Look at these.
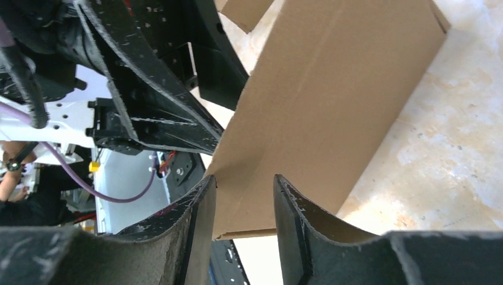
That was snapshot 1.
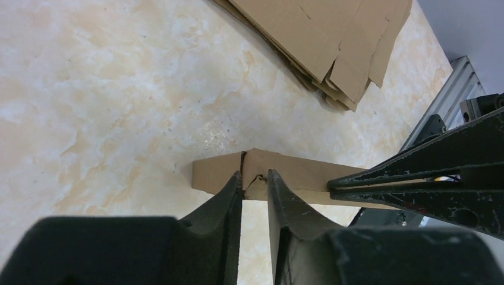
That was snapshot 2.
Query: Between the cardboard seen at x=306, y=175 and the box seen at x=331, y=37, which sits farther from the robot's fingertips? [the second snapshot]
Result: the box
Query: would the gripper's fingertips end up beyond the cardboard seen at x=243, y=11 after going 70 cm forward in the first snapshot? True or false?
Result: true
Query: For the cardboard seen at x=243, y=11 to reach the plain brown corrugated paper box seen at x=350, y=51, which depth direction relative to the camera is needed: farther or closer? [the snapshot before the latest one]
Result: closer
